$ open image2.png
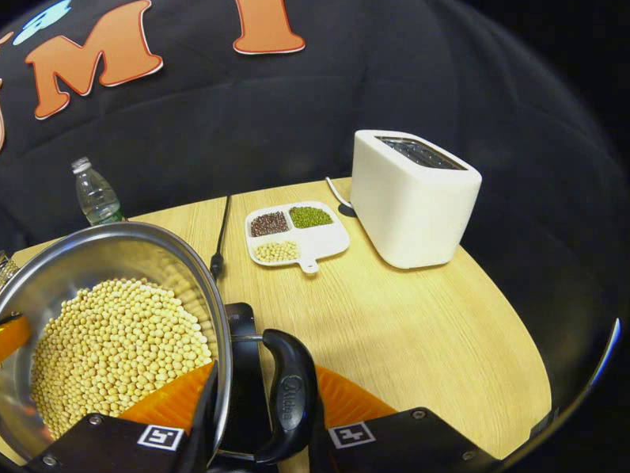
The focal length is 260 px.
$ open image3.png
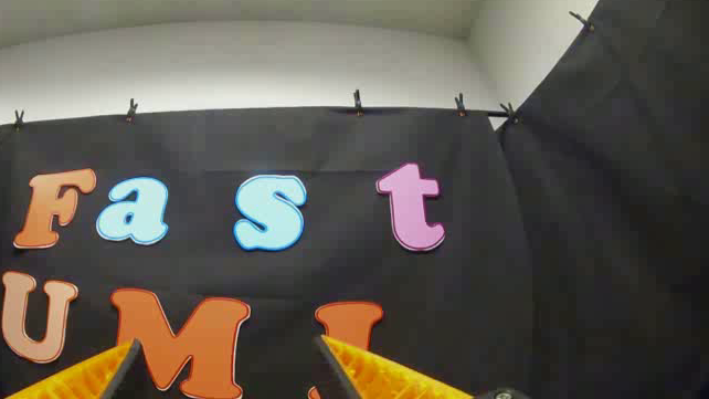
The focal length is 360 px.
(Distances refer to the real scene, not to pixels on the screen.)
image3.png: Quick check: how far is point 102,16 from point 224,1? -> 1025 millimetres.
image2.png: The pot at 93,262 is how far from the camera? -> 170 millimetres.
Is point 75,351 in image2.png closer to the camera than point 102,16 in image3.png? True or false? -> True.
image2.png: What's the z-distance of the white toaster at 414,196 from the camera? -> 267 millimetres.
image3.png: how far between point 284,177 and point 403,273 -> 461 millimetres.
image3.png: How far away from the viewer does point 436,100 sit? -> 2343 millimetres.
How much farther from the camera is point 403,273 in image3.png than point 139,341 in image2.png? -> 778 millimetres.
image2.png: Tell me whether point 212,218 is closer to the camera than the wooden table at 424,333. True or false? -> False.
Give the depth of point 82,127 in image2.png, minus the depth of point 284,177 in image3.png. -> -665 millimetres.
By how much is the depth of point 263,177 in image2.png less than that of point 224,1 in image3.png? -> 1577 millimetres.
